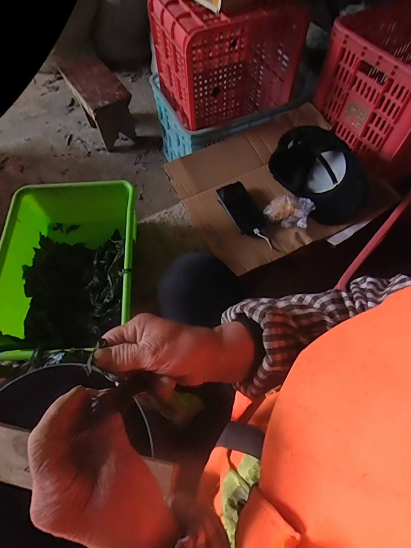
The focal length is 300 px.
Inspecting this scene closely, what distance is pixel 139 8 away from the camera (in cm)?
140.7

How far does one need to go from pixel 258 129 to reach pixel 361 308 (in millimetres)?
847

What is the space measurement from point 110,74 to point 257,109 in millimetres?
603

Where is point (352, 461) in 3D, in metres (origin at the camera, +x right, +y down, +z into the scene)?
(0.094, 0.119, 0.190)

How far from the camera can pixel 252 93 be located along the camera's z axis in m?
1.179

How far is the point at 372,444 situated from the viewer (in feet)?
0.603

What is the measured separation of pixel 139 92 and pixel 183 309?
144.3cm

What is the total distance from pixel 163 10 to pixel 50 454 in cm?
102.4

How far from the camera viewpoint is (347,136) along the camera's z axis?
90.4 centimetres

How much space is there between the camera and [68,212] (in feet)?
2.589

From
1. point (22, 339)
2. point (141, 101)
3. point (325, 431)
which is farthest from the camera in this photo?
point (141, 101)

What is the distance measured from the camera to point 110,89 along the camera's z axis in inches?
45.04

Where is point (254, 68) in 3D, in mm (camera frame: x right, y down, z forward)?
(179, -747, 1086)

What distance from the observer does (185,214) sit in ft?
2.791

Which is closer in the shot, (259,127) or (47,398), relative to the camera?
(47,398)

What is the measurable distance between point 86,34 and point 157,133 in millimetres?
788

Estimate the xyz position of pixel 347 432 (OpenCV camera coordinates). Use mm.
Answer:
(96, 107, 202)

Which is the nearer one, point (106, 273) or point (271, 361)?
point (271, 361)

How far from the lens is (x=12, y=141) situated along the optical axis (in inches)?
54.14

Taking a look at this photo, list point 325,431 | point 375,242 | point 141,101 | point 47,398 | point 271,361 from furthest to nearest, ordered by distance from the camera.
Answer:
point 141,101 > point 375,242 > point 47,398 > point 271,361 > point 325,431

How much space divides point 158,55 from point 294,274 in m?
0.833

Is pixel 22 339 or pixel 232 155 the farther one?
pixel 232 155

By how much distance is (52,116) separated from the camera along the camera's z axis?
4.856 feet
